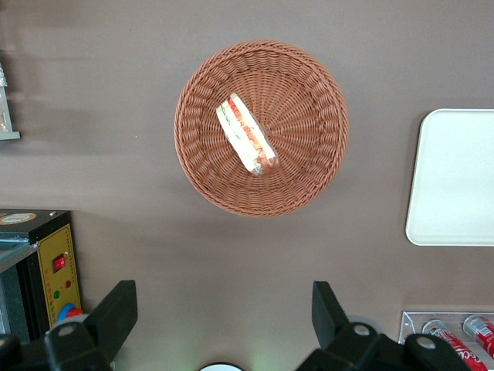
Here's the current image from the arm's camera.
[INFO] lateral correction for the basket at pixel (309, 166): right
